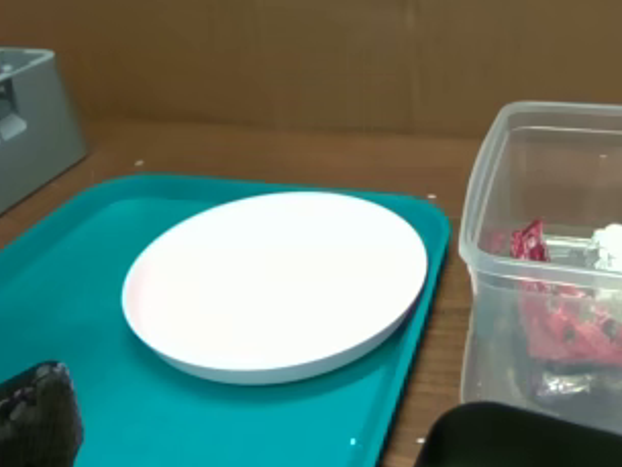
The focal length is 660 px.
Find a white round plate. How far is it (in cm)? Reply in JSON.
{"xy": [276, 284], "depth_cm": 41.8}
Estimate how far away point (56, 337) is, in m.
0.391
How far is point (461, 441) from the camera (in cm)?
27.7
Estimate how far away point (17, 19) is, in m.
0.718
